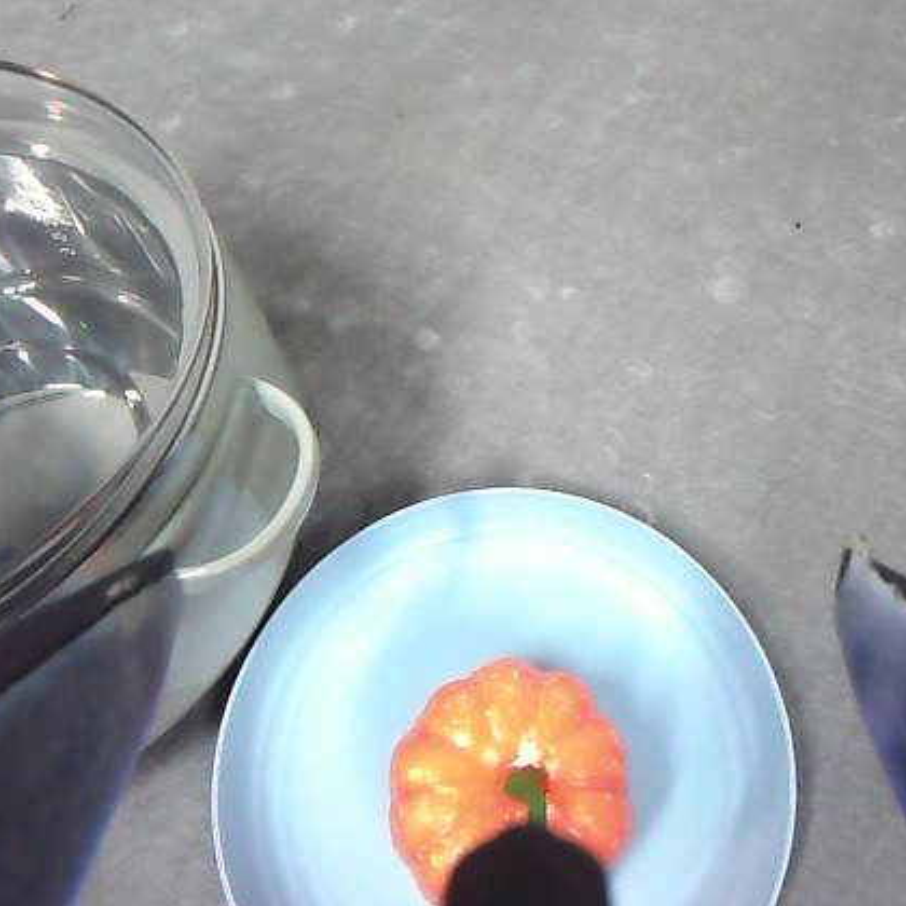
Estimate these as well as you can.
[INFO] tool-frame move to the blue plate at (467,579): 1.7 cm left; 13.9 cm down; 21.9 cm forward
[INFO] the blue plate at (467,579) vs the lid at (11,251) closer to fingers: The blue plate
